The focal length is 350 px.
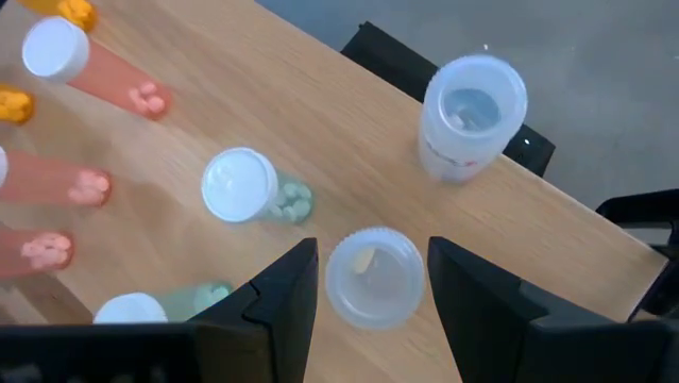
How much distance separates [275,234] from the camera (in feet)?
0.583

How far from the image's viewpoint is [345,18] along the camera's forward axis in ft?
4.140

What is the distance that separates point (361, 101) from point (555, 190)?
3.97 inches

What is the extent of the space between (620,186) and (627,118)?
212 millimetres

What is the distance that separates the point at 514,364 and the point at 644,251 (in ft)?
0.425

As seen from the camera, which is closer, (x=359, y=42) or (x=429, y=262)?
(x=429, y=262)

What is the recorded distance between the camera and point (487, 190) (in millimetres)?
160

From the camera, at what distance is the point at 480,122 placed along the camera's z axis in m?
0.111

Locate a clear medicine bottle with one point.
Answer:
(373,279)

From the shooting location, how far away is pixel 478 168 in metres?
0.144

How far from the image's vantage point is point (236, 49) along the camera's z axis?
0.195 metres

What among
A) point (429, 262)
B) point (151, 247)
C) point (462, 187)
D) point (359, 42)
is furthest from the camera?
point (359, 42)

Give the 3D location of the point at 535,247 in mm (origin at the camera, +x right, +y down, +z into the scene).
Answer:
(88, 25, 153)

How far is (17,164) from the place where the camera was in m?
0.152

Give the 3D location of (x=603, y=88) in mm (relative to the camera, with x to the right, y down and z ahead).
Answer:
(825, -321, 1054)

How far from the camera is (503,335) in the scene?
6.4 cm

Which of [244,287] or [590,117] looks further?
[590,117]

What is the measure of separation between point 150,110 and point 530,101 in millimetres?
1182
